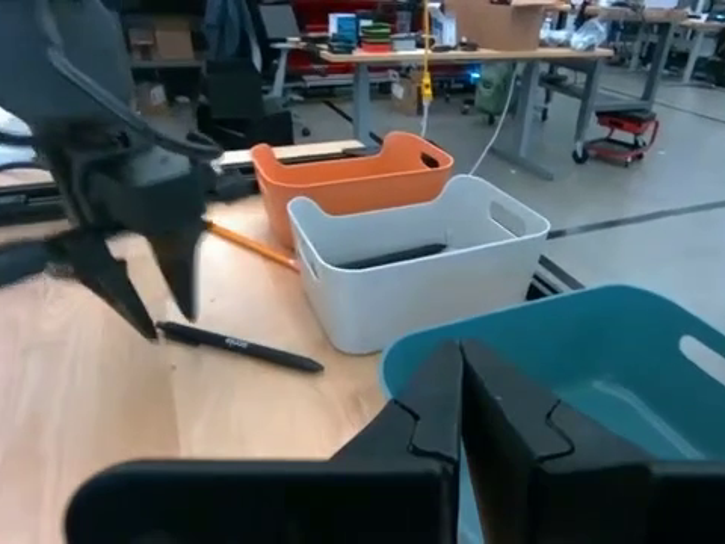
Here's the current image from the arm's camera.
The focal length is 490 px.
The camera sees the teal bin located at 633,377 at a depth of 0.322 metres.
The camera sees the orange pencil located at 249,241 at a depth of 0.524 metres.
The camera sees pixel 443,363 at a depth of 0.089 metres.
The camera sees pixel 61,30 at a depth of 0.238 metres.
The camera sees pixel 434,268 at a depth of 0.327 metres.
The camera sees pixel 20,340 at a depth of 0.397 metres.
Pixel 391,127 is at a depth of 3.435 metres.
